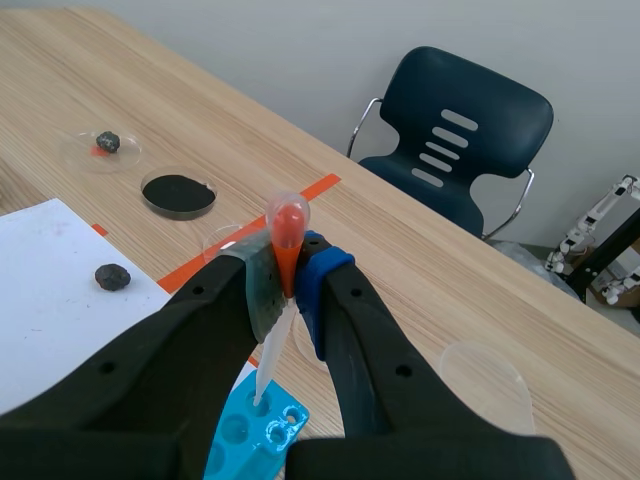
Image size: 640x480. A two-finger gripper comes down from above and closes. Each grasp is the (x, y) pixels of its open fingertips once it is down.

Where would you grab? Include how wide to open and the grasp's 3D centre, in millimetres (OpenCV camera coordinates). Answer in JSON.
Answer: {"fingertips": [[77, 274], [151, 278]], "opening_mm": 65, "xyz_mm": [-201, 36, 372]}

